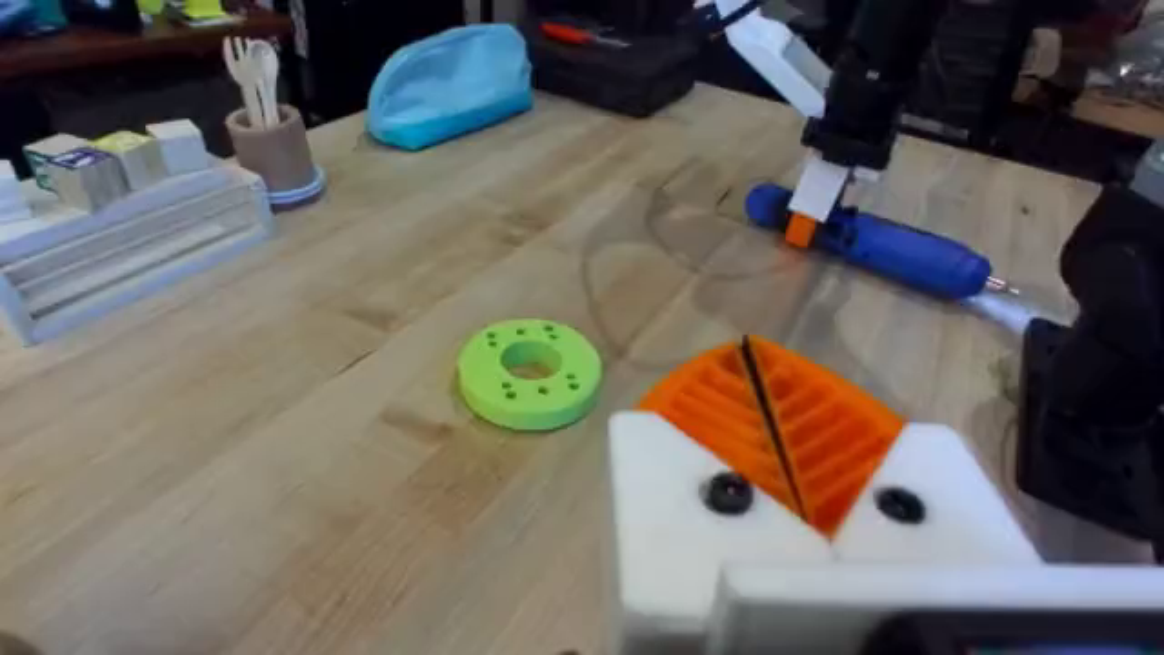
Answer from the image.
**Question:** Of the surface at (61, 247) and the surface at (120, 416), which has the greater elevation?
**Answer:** It's the surface at (61, 247).

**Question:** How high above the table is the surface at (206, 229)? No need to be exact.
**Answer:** It's 19 millimeters up.

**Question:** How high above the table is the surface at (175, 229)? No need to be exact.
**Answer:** Its height is 26 millimeters.

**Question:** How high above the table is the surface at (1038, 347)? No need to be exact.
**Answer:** Its height is 17 millimeters.

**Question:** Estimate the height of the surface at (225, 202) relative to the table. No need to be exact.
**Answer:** It's 35 millimeters up.

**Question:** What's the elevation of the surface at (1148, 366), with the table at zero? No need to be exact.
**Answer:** It's 79 millimeters up.

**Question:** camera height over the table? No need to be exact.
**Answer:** It's 284 millimeters up.

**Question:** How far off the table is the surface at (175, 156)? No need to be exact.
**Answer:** It's 66 millimeters up.

